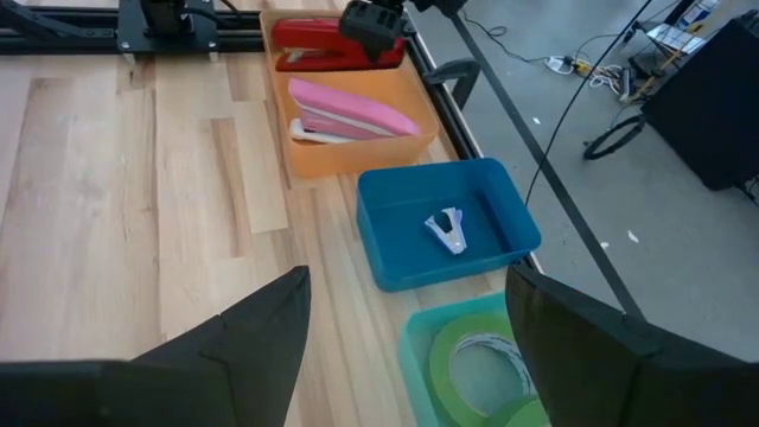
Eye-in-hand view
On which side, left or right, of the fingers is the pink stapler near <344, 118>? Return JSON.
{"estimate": "left"}
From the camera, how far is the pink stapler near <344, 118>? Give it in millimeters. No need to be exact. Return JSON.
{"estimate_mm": 465}
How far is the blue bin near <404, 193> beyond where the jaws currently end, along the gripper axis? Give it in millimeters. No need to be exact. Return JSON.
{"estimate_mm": 351}
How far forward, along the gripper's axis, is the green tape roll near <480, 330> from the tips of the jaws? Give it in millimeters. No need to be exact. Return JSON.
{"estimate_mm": 234}
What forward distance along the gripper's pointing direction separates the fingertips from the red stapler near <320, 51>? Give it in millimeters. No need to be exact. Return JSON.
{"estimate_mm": 415}
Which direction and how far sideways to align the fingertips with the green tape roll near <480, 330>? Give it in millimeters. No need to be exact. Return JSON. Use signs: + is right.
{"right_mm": 97}
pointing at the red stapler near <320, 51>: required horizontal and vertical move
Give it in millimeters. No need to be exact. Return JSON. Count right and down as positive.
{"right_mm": -80, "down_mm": -79}
